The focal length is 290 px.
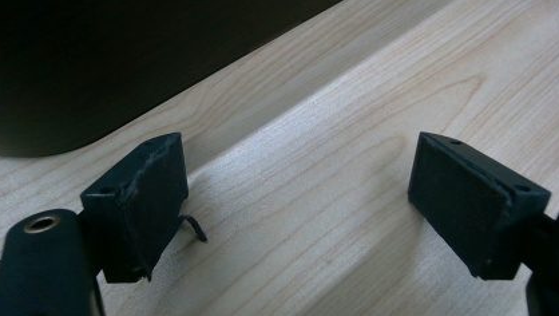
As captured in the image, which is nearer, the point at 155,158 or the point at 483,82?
the point at 155,158

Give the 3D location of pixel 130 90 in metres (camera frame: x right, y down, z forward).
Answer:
(-0.051, -0.023, 0.100)

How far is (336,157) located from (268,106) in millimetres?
34

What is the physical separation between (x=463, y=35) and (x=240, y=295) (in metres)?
0.147

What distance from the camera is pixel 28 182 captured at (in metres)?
0.101

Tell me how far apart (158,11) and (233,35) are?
3.3 cm

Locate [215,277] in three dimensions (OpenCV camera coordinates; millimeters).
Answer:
(-20, 37, 90)

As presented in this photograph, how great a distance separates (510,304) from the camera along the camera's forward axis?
0.289 feet

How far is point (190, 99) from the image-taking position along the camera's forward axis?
0.117 meters

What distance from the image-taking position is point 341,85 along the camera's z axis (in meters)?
0.121

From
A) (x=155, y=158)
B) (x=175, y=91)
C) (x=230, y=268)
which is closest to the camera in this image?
(x=155, y=158)

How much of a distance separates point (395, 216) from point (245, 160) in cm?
5.6

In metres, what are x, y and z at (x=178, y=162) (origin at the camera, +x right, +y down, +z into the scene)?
(-0.029, 0.001, 0.084)

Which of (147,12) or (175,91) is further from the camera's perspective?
(175,91)

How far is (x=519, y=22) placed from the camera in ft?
0.455

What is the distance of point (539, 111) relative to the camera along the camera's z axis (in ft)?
0.385

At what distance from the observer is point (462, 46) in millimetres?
132

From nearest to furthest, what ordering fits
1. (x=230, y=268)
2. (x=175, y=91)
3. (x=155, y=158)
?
1. (x=155, y=158)
2. (x=230, y=268)
3. (x=175, y=91)

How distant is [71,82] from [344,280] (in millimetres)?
101

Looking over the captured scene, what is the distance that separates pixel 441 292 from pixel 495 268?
27mm

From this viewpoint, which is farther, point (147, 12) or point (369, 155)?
point (369, 155)

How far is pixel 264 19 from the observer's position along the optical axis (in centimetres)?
11.6

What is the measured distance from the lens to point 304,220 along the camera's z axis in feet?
0.321
